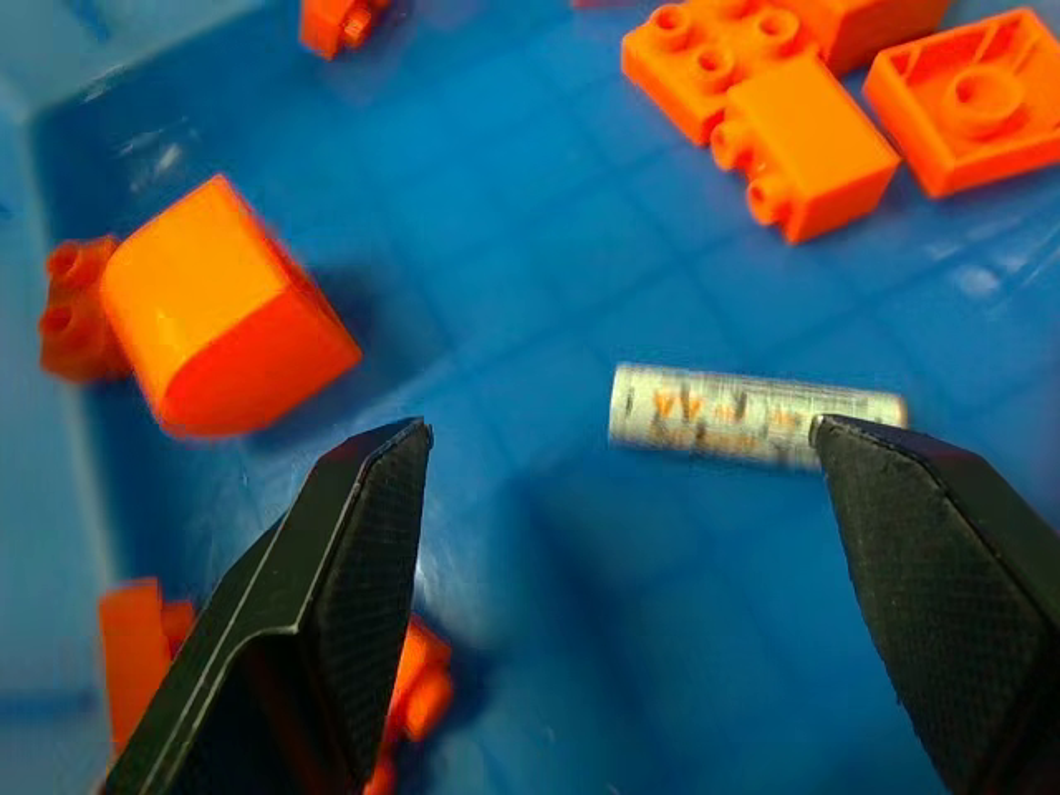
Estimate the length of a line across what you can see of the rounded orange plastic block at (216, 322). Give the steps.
Physical size: about 4.3 cm
Opposite edges: (147, 224), (281, 415)
Size in pixels = sqrt((281 - 147)^2 + (415 - 224)^2) = 233 px
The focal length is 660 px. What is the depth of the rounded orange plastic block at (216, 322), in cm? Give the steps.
Depth = focal length * physical size / size in pixels = 660 * 4.3 / 233 = 12.2 cm
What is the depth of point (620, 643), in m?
0.110
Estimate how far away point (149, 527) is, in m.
0.129
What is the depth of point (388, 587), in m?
0.077
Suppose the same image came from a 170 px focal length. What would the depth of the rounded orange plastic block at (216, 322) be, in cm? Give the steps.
Depth = focal length * physical size / size in pixels = 170 * 4.3 / 233 = 3.1 cm
